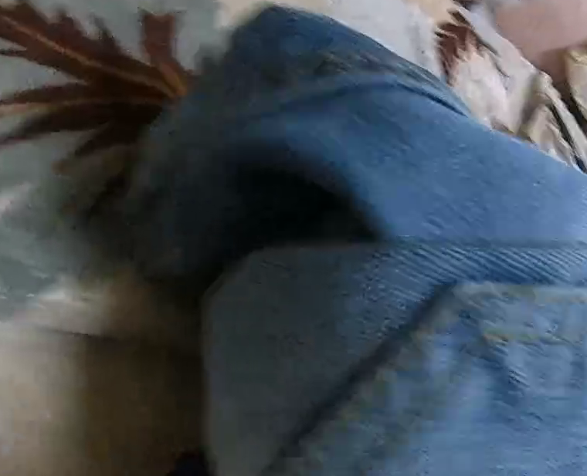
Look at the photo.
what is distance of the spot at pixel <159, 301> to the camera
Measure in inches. 4.4in
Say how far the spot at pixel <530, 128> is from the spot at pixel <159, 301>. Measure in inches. 16.5in
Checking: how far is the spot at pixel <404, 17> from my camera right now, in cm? 28.6cm
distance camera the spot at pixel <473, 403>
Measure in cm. 6.1cm
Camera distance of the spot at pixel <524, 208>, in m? 0.065m
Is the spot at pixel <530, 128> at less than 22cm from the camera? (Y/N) N
